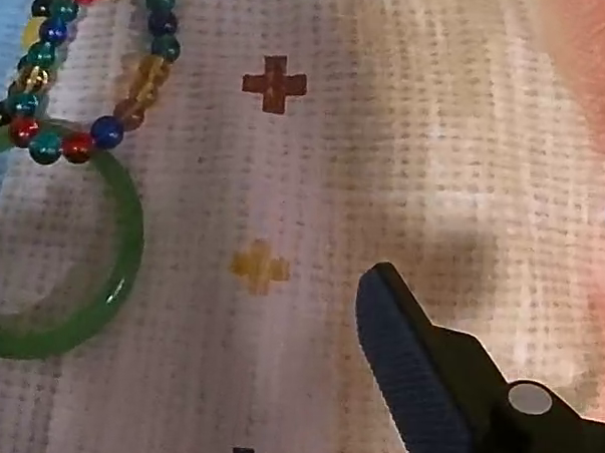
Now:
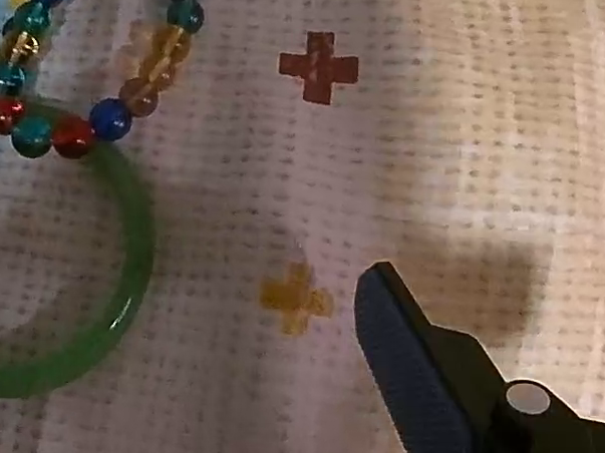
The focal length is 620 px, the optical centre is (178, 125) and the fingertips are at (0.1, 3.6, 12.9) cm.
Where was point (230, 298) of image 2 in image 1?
[205, 270]
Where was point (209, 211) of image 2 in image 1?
[187, 202]
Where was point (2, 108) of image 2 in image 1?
[21, 127]
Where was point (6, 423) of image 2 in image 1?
[29, 382]
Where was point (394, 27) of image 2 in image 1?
[335, 48]
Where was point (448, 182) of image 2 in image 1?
[385, 170]
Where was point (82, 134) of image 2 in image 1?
[85, 145]
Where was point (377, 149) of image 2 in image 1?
[323, 146]
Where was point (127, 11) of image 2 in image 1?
[119, 47]
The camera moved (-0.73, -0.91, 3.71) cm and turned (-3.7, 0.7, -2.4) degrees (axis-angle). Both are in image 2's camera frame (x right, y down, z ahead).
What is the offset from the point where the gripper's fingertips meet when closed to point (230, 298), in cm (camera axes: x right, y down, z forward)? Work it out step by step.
Match in image 1: (205, 270)
Lens distortion: small
Corrected for the turn = (205, 270) rotated by (3.7, -0.7, 2.4) degrees = (192, 229)
Disparity in y = 229 - 298 = -69 px
Pixels from centre = 229 - 125 = 104 px
Depth = (focal length · move down - pixels from centre · move ahead) / disparity = (620 · (-0.91) - 104 · 3.71) / (-69) = (-564.2 - 385.84) / (-69) = -950.04 / (-69) = 13.8 cm
Right of the camera ≈ 1.2 cm
Down from the camera ≈ 4.0 cm
Offset = (right, down, depth) - fingertips = (1.2, 4.0, 13.8) - (0.1, 3.6, 12.9) = (1.1, 0.4, 0.9) cm
Between the fingers? maybe
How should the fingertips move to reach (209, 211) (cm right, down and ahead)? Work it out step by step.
Match in image 1: (187, 202)
Lens distortion: small
Corrected for the turn = (187, 202) rotated by (3.7, -0.7, 2.4) degrees = (177, 162)
Disparity in y = 162 - 211 = -49 px
Pixels from centre = 162 - 125 = 37 px
Depth = (focal length · move down - pixels from centre · move ahead) / disparity = (620 · (-0.91) - 37 · 3.71) / (-49) = (-564.2 - 137.27) / (-49) = -701.47 / (-49) = 14.3 cm
Right of the camera = (x - centre x) · depth / focal length = (209 - 178) · 14.3 / 620 = 0.7 cm
Down from the camera = (y - centre y) · depth / focal length = (211 - 125) · 14.3 / 620 = 2.0 cm
Offset = (right, down, depth) - fingertips = (0.7, 2.0, 14.3) - (0.1, 3.6, 12.9) = (0.6, -1.6, 1.4) cm
Between the fingers? no
